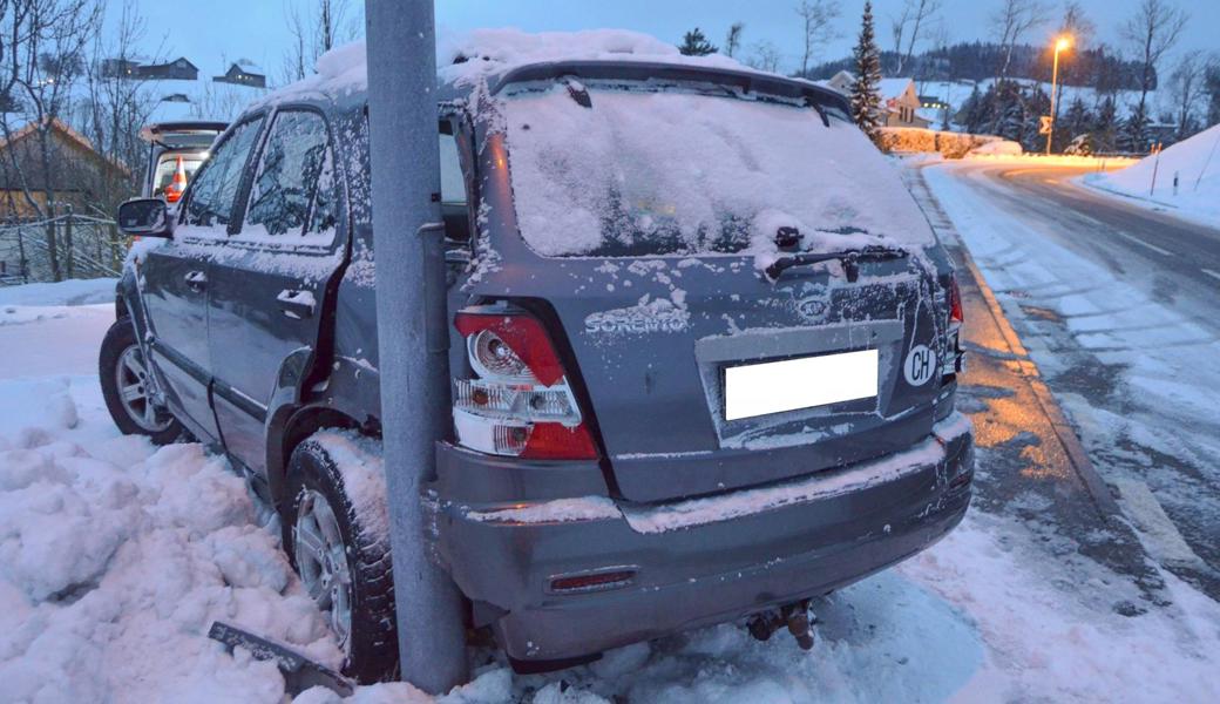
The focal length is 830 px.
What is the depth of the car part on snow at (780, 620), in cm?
239.6
